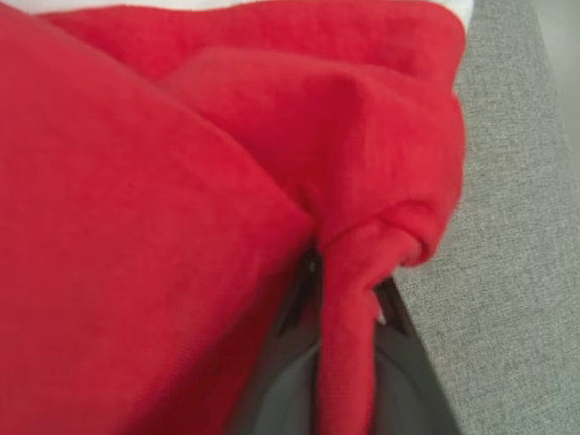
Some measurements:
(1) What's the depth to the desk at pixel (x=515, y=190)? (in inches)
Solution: 7.5
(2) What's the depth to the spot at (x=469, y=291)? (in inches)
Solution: 7.1
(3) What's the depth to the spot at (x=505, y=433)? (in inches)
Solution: 6.6
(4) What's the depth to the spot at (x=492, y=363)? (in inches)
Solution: 6.9
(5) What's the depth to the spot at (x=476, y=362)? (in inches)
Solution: 6.9
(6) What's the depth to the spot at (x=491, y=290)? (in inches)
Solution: 7.2
